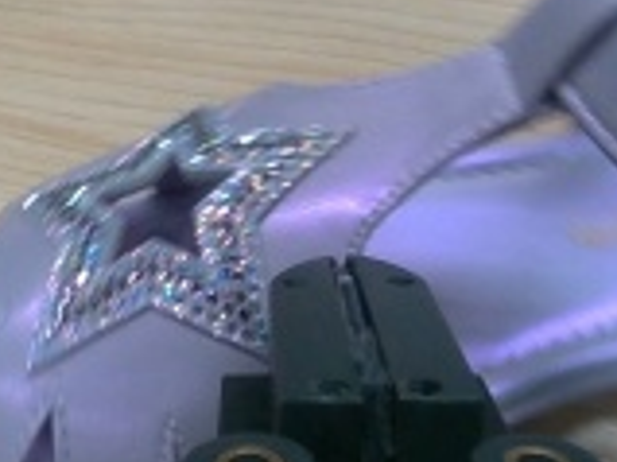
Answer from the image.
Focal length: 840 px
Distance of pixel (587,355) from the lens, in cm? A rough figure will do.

14

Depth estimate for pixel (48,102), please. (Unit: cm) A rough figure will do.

19

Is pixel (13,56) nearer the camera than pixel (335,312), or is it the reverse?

pixel (335,312)

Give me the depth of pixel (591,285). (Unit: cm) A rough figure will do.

14

